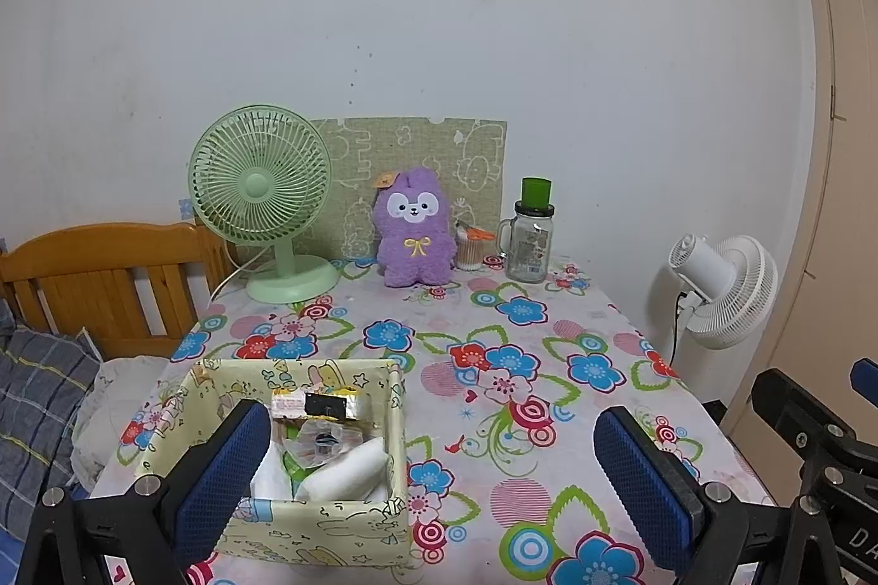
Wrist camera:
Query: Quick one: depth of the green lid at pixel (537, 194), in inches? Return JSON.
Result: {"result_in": 25.2}
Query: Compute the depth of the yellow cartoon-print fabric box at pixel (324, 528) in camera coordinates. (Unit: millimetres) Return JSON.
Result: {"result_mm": 208}
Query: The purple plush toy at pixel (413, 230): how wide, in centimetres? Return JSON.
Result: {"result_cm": 12.7}
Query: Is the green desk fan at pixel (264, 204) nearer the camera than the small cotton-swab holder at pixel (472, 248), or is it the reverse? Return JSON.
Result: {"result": "green desk fan"}
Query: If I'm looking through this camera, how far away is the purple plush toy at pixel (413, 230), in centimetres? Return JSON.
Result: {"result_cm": 66.3}
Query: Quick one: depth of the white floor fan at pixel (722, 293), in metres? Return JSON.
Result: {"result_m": 0.703}
